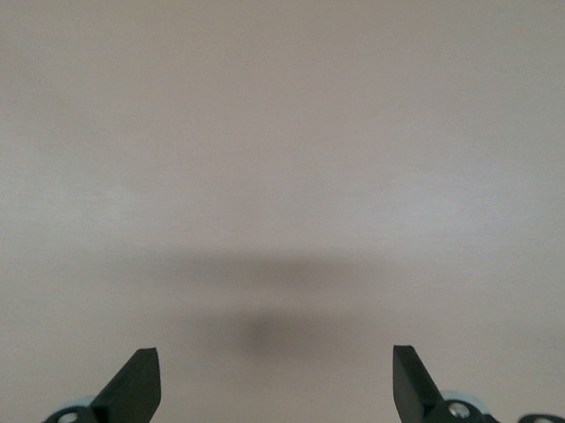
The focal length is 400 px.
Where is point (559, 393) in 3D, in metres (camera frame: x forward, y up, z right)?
(0.329, -0.158, 0.240)

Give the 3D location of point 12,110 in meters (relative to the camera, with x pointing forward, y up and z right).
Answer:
(0.467, 0.116, -0.310)

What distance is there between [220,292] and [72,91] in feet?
0.93

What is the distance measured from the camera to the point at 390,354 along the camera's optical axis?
36.1 cm

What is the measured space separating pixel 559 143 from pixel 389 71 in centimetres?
16.8

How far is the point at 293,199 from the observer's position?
390 mm

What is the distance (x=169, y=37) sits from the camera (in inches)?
17.00

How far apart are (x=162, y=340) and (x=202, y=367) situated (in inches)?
1.95

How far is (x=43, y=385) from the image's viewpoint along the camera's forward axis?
43.1 cm

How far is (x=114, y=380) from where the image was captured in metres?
0.13

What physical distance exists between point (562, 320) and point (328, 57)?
326 mm

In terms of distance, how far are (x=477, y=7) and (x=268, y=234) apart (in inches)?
11.69

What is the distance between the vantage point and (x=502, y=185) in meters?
0.35

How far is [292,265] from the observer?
386mm

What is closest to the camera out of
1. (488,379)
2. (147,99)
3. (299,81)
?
(488,379)

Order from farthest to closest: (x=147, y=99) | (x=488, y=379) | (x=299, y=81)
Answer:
(x=147, y=99) → (x=299, y=81) → (x=488, y=379)

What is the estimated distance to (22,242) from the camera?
0.45m

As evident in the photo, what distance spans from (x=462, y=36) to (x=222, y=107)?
24.5cm

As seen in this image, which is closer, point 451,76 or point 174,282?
point 451,76

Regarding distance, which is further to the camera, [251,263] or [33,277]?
[33,277]

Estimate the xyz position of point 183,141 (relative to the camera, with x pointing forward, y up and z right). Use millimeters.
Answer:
(419, 73, -103)

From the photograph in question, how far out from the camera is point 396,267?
0.37 metres

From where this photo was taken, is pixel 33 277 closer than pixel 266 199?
No
